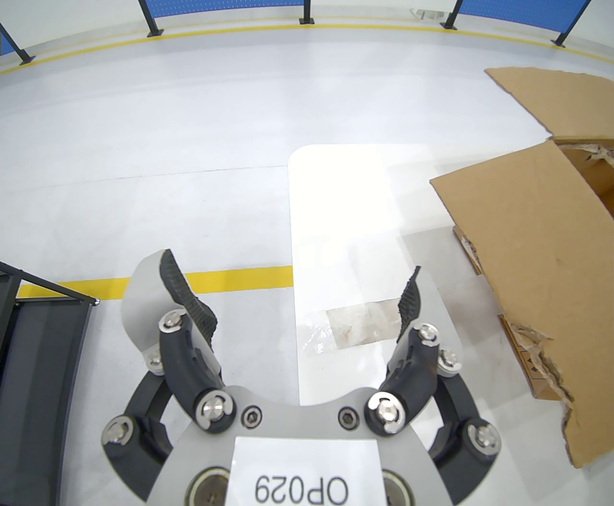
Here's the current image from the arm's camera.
Input: Compute the depth of pixel x=188, y=241 in camera coordinates.
A) 1.053 m
B) 1.782 m
Output: A)
Input: Compute the depth of pixel x=263, y=131 in camera coordinates.
A) 1.377 m
B) 5.106 m
C) 9.831 m
D) 2.652 m
Output: A)
Input: Compute the depth of pixel x=56, y=376 in camera coordinates.
A) 0.084 m
B) 0.776 m
C) 0.176 m
D) 0.370 m
Output: B)
Input: Compute the depth of pixel x=88, y=302 in camera coordinates.
A) 0.109 m
B) 0.221 m
C) 0.446 m
D) 0.900 m
Output: D)
Input: Compute the depth of pixel x=289, y=28 in camera coordinates.
A) 2.002 m
B) 3.366 m
Output: A)
Input: Compute the depth of pixel x=61, y=226 in camera coordinates.
A) 2.033 m
B) 1.082 m
Output: B)
